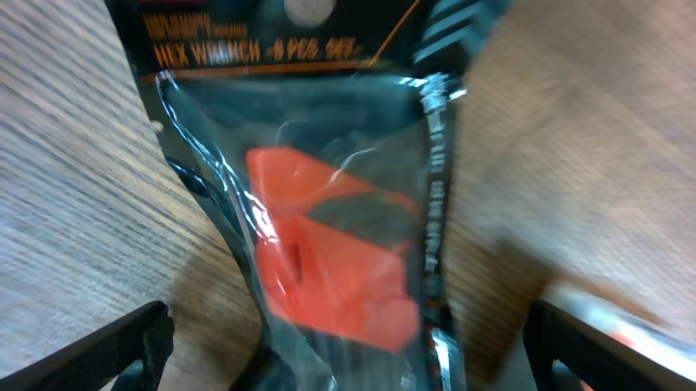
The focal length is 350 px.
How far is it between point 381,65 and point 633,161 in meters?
0.083

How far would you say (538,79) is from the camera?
3.90 inches

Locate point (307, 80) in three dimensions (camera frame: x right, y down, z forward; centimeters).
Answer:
(-1.0, -2.9, 8.9)

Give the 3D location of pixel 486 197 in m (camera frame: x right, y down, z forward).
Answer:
(0.041, 0.000, 0.104)

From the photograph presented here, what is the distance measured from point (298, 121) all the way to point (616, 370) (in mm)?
84

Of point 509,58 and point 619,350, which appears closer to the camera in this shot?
point 619,350

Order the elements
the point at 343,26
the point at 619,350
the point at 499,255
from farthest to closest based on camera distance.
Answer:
the point at 499,255
the point at 343,26
the point at 619,350

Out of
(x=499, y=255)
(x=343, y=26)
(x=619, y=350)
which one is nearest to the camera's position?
(x=619, y=350)

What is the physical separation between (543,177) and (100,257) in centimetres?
12.9

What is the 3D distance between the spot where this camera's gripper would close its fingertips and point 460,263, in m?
0.039

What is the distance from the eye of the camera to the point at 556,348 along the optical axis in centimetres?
8.1

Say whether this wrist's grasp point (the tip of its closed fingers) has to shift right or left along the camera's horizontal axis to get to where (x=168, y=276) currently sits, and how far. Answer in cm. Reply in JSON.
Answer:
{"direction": "left", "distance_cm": 5.0}

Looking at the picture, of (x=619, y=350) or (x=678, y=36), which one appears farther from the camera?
(x=678, y=36)

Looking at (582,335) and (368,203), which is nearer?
(582,335)

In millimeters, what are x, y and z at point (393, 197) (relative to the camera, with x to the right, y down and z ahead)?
(12, 0, 99)

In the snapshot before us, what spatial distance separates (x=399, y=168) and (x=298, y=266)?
0.038 metres

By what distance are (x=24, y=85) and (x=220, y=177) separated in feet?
0.176

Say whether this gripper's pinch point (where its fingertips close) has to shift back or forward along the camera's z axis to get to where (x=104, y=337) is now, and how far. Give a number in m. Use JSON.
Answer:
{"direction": "back", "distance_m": 0.023}

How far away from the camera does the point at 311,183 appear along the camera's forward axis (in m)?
0.093

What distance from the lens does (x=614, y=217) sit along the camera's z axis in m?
0.108

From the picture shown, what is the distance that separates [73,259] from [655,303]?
179mm

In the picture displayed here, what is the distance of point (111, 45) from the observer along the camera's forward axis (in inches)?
3.46

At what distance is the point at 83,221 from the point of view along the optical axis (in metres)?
0.095

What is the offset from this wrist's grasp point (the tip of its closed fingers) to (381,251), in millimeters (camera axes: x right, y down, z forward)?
(10, -19, 1)

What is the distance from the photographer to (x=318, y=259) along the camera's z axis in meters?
0.093

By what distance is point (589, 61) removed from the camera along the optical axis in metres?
0.099

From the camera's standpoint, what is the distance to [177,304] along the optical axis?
0.331 feet
